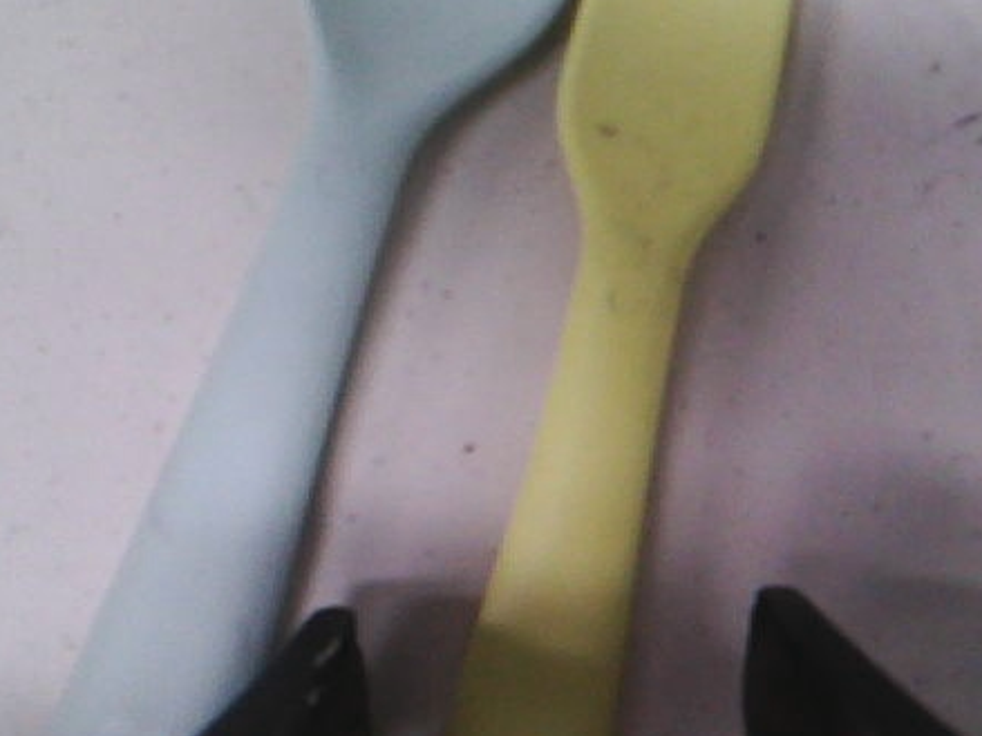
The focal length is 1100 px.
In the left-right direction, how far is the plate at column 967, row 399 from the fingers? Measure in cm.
4.9 cm right.
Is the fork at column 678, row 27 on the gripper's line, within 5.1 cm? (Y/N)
N.
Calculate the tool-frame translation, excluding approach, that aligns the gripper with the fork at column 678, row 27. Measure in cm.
1.2 cm right, 6.4 cm up.
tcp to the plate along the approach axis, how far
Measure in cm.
3.0 cm.
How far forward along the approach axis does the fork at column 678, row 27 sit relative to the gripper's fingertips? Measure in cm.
3.6 cm.
